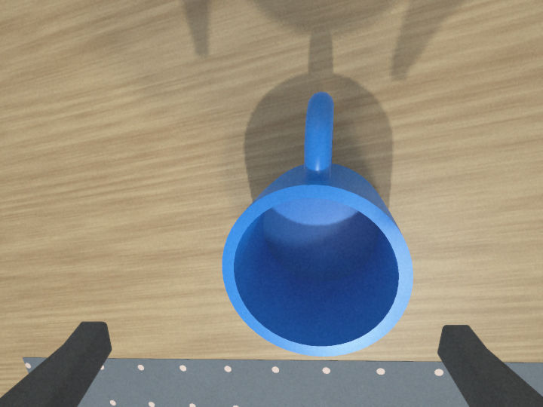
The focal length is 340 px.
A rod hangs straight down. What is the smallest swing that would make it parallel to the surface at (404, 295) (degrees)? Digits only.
90
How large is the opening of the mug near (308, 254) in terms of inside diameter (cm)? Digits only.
6.2
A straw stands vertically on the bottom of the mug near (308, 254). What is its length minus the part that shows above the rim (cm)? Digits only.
5.1
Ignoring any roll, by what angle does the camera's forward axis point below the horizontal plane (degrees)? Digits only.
71
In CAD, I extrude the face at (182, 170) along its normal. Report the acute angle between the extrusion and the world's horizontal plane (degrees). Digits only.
90
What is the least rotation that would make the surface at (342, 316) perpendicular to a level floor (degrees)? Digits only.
1
